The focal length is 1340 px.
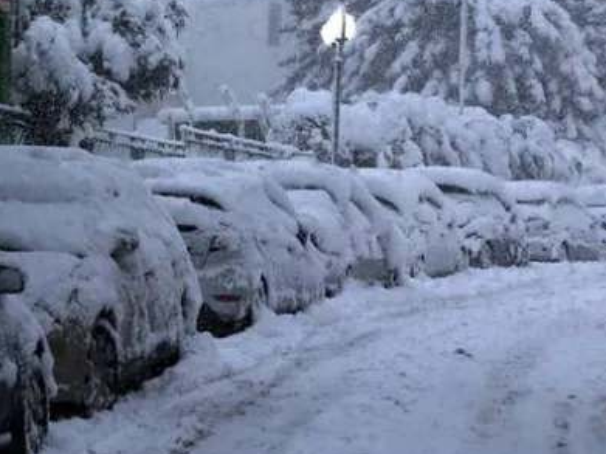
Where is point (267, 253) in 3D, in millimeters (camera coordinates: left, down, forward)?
(360, 266, 13536)

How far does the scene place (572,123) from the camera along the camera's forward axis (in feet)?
158

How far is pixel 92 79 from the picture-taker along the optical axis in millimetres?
19660

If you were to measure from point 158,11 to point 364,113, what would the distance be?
1346 cm

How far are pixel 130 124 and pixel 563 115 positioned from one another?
2016 centimetres

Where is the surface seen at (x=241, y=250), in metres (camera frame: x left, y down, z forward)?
(0.57, 0.21, 12.36)

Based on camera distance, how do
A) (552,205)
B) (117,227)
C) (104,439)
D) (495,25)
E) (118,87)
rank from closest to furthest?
(104,439), (117,227), (118,87), (552,205), (495,25)

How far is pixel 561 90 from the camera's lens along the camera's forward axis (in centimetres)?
4794

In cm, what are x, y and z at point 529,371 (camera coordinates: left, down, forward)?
(-183, 116, 1082)

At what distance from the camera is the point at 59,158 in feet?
31.7

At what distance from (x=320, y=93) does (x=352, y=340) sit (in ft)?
71.5

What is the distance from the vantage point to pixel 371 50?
48227 millimetres

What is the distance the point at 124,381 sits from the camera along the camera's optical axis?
8.94 m

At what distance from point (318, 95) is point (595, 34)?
63.9ft

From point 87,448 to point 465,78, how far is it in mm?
39636

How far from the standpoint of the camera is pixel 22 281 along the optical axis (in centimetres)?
649

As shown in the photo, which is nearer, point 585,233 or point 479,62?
point 585,233

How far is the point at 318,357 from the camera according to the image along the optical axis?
11523mm

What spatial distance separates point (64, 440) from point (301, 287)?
712 centimetres

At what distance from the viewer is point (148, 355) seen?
921 cm

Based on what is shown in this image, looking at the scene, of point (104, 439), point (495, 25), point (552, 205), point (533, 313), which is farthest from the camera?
point (495, 25)

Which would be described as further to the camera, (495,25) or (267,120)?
(495,25)
